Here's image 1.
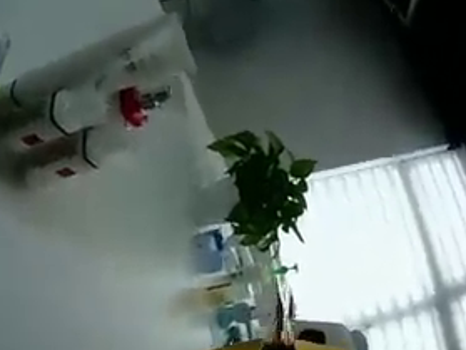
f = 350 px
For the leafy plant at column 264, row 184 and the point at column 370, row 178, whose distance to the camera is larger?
The point at column 370, row 178
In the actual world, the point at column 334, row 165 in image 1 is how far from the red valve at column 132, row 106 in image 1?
2.42 m
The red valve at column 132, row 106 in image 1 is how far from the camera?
0.29 m
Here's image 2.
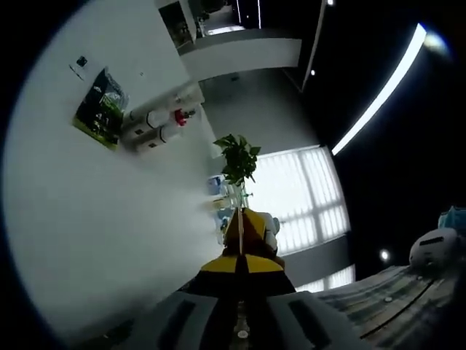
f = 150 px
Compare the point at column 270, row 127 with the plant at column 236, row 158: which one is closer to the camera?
The plant at column 236, row 158
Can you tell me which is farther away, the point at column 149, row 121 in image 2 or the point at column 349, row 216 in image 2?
The point at column 349, row 216 in image 2
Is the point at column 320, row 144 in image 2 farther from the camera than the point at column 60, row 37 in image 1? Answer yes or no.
Yes
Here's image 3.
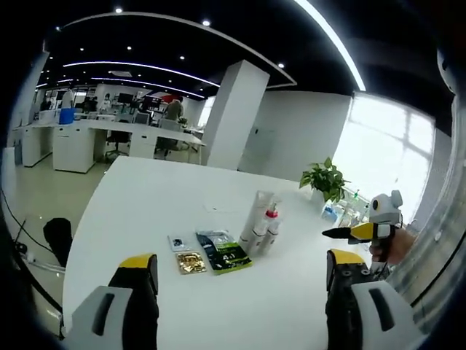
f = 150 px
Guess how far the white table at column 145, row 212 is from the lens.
0.42 m
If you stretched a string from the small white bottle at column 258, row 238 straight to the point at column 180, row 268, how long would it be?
0.21 m
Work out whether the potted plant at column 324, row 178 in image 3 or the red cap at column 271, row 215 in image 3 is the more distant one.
The potted plant
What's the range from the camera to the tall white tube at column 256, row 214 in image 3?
0.39 m
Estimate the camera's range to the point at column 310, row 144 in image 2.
2.56 m
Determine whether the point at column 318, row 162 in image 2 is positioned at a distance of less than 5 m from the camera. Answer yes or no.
Yes
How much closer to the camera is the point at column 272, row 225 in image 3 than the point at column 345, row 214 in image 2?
1.86 m
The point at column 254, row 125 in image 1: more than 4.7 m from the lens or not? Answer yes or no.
No
